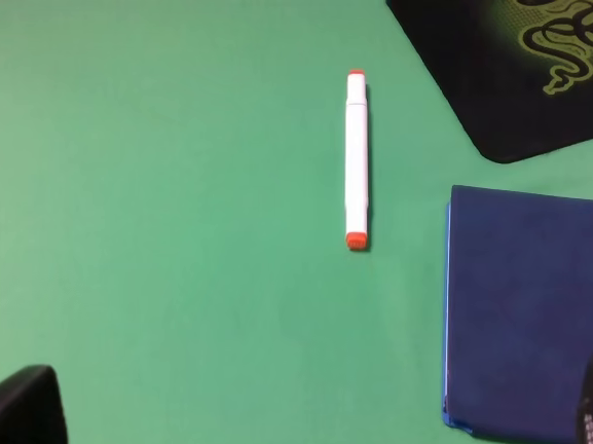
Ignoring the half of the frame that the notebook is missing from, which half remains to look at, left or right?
right
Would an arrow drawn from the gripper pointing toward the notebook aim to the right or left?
right
